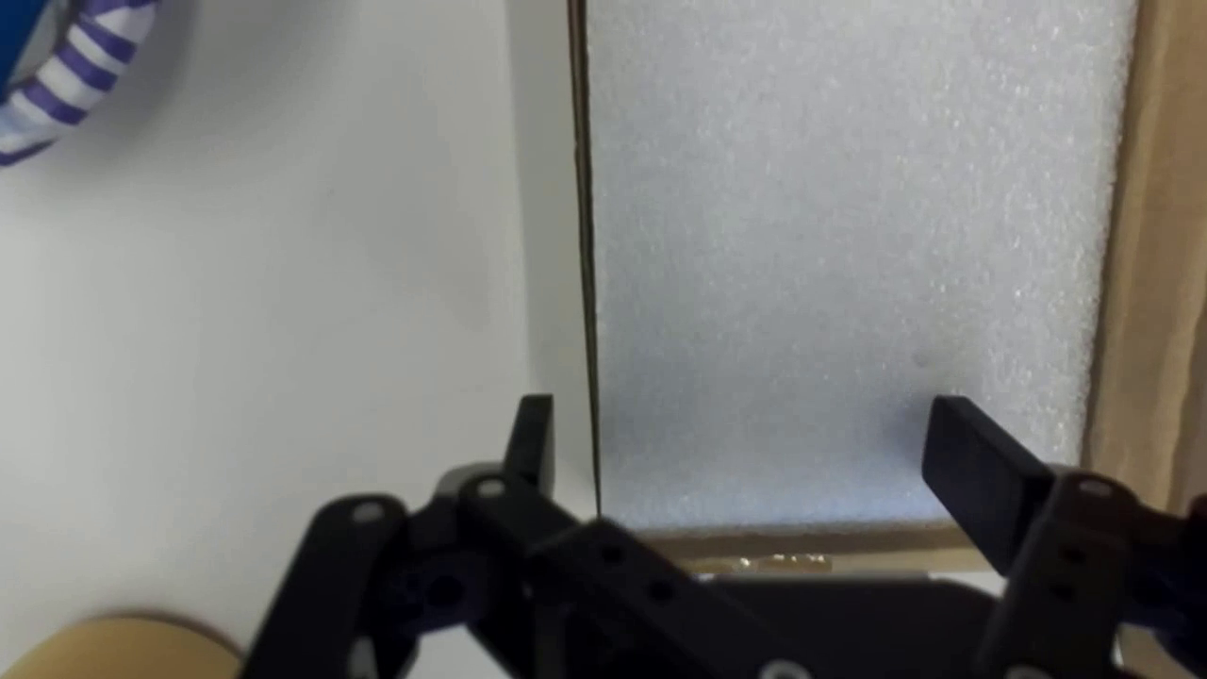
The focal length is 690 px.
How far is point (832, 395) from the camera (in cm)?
21.0
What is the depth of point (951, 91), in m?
0.187
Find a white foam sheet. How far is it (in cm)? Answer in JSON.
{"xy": [849, 265], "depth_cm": 20.0}
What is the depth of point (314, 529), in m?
0.103
